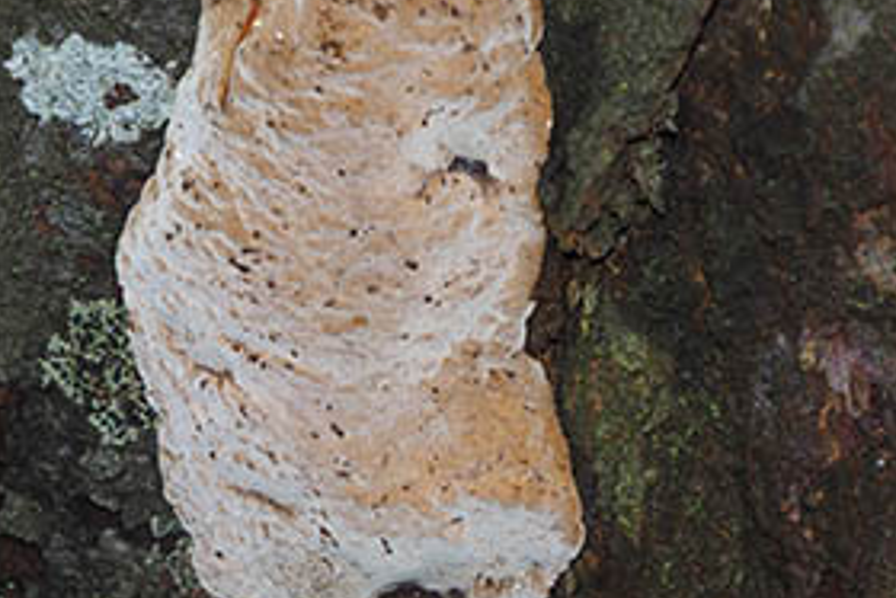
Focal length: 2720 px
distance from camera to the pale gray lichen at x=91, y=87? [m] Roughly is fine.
0.36 m
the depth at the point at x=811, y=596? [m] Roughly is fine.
0.36 m
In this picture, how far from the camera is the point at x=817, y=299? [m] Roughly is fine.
0.35 m
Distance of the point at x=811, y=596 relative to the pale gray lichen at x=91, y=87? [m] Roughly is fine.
0.12 m
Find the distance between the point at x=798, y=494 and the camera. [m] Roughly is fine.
0.36 m
